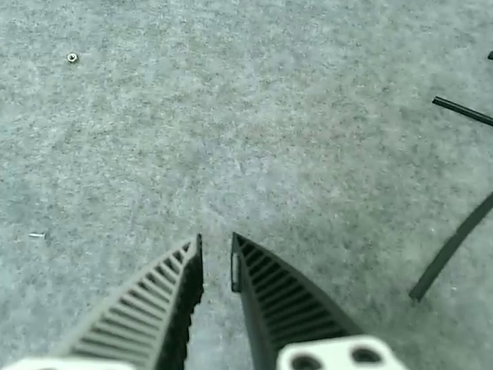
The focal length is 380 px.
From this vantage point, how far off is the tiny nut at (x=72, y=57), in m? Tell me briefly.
The tiny nut at (x=72, y=57) is at a depth of 0.223m.
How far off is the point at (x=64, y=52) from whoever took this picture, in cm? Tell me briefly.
From where the picture was taken, the point at (x=64, y=52) is about 22.4cm away.
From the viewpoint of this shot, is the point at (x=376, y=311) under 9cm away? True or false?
false
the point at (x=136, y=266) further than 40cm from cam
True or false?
false
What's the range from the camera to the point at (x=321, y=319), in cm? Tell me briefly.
The point at (x=321, y=319) lies at roughly 8.4cm from the camera.
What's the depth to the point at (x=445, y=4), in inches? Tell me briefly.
From the viewpoint of this photo, the point at (x=445, y=4) is 9.8in away.
